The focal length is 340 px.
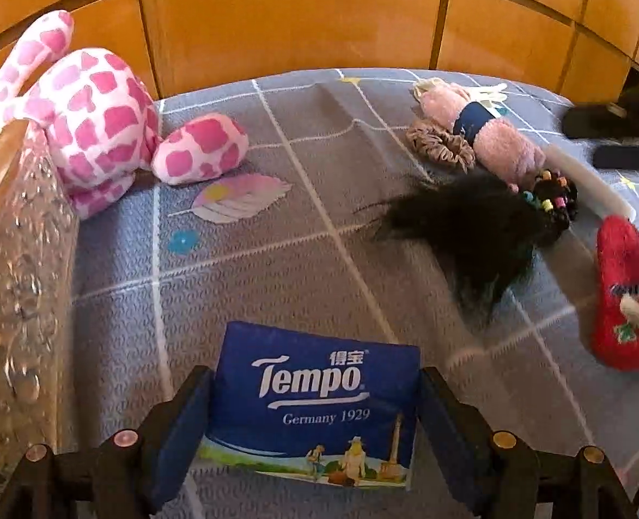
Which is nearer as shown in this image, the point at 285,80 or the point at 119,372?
the point at 119,372

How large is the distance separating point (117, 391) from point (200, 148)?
158mm

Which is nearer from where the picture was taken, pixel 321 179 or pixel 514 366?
pixel 514 366

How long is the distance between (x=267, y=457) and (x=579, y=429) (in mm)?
160

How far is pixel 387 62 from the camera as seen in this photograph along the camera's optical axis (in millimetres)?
430

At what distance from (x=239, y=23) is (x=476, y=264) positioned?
37.4cm

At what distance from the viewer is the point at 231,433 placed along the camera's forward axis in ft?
0.309

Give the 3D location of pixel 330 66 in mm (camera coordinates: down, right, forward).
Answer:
(-268, 16, 410)

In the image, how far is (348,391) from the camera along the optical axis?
101 millimetres

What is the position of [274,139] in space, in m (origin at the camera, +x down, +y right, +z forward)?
(-0.100, -0.036, 0.263)

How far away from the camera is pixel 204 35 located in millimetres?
320

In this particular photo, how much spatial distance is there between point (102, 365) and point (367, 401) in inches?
5.14

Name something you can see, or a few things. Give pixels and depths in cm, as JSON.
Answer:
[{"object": "shiny satin scrunchie", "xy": [439, 147], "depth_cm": 25.3}]

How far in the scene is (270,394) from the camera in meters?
0.100

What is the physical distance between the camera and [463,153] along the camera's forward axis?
251 mm

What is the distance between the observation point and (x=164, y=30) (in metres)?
0.295

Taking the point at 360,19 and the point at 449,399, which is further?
the point at 360,19

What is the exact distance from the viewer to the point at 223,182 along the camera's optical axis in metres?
0.225
